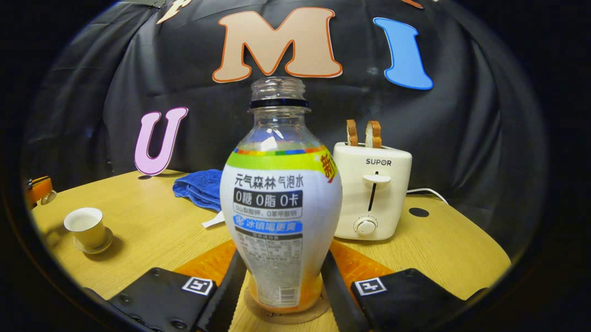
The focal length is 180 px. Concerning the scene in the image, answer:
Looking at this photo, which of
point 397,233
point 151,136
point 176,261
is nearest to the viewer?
point 176,261

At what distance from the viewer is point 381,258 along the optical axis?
0.11 meters

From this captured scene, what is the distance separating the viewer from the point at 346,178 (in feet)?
0.42

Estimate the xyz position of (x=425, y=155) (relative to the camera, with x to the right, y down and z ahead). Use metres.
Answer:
(0.198, -0.016, 0.216)

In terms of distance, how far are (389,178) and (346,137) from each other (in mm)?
148

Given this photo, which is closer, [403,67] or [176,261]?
[176,261]

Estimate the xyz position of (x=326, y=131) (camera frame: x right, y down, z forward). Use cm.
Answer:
(4.7, -5.8, 25.6)

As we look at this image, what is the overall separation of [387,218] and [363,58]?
9.74 inches

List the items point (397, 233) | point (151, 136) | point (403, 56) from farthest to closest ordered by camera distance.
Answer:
point (151, 136) → point (403, 56) → point (397, 233)

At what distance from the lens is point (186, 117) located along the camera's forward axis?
0.969 feet

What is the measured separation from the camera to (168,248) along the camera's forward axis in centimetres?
10.6

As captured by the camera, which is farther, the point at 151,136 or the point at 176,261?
the point at 151,136

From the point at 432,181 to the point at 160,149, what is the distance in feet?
1.70

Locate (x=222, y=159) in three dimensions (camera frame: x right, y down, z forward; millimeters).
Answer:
(-135, -14, 307)

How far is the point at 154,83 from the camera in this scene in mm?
290

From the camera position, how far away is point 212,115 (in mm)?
283

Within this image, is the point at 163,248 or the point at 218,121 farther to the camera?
the point at 218,121

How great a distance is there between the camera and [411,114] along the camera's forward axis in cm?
21.0

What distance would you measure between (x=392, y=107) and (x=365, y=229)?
0.20m

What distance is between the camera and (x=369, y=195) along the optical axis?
0.12m

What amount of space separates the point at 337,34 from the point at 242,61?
16.7cm

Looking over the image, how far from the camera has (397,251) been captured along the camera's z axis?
0.12 metres

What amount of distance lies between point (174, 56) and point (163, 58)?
0.177 feet
